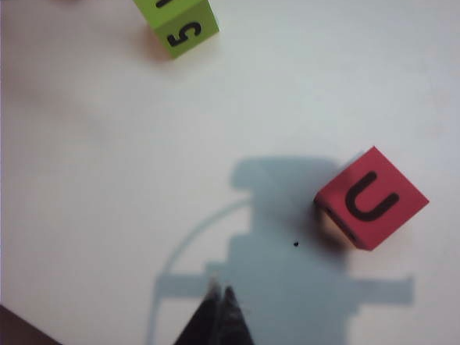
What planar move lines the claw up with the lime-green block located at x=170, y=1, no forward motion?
left 0.064 metres, up 0.038 metres

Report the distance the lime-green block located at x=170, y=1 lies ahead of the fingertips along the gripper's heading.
approximately 0.247 metres

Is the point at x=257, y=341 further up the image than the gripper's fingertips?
no

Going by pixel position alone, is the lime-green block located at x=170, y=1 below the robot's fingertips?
no

